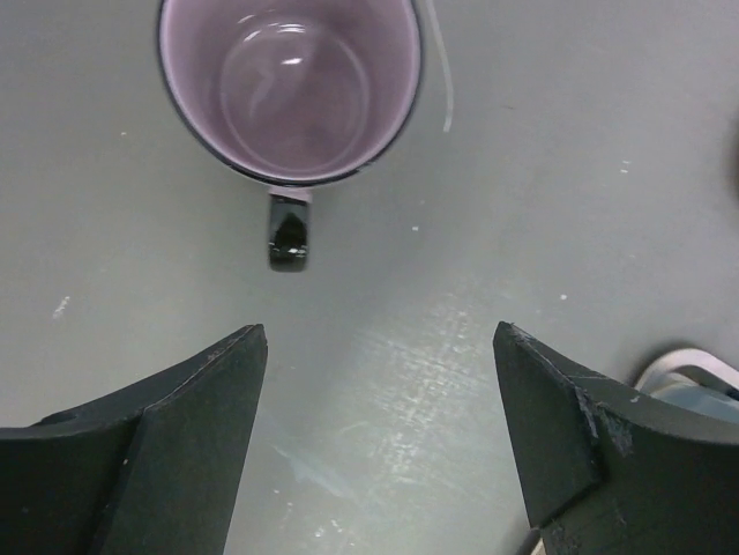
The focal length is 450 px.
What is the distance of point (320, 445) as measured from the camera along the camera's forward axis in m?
0.270

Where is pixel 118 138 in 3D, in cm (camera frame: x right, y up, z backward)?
(-12.8, 7.0, -22.3)

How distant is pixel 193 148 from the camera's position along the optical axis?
22.9cm

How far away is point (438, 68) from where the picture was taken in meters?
0.242

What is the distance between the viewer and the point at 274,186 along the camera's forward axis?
166 millimetres

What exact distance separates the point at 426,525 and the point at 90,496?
10.85 inches

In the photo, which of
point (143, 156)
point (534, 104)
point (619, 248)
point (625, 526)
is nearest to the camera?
point (625, 526)

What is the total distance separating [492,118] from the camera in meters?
0.252

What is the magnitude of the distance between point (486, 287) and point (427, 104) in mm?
110

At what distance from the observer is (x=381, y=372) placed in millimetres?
268

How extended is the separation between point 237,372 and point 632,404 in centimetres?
9.2

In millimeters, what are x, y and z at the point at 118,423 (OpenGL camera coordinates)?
(-41, -23, -71)

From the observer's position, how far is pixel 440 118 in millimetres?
247

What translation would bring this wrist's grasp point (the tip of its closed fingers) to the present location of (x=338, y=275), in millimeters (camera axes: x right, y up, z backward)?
(-21, 21, -104)

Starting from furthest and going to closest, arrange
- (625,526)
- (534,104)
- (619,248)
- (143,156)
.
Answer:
(619,248) > (534,104) > (143,156) > (625,526)

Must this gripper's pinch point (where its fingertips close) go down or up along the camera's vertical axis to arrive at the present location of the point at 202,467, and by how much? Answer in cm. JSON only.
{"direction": "down", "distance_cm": 2.2}

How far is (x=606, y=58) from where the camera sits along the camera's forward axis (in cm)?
25.7

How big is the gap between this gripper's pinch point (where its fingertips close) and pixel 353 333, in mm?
113

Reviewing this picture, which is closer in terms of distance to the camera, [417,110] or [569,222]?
[417,110]

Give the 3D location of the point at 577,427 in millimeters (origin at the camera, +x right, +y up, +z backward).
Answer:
(38, -28, -85)

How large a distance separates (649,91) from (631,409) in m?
0.258

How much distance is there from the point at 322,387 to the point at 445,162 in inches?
5.78

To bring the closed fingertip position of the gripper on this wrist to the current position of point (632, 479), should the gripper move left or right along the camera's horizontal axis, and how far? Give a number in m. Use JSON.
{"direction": "right", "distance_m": 0.037}

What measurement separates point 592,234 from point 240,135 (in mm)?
212

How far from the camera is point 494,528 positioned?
0.991 ft

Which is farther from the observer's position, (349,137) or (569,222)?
(569,222)
